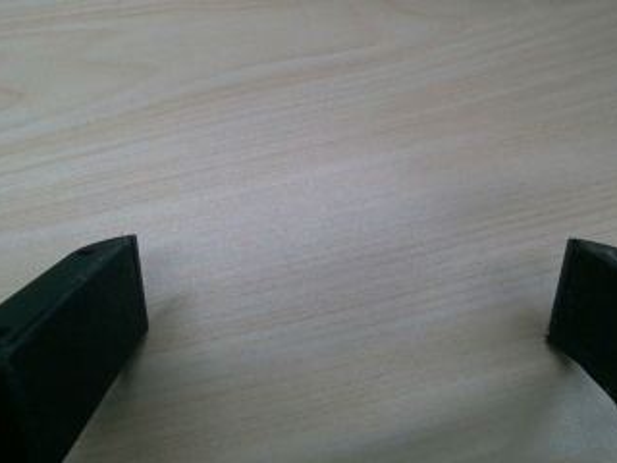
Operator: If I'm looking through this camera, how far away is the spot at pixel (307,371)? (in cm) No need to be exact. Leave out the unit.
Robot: 9
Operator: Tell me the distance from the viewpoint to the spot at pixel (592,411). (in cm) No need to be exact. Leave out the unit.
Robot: 9
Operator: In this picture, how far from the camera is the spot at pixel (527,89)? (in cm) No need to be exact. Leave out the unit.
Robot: 13
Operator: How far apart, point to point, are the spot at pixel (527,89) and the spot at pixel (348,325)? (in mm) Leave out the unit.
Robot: 95
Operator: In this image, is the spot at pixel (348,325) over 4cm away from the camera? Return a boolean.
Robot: true
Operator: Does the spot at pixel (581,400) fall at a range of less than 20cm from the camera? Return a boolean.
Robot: true
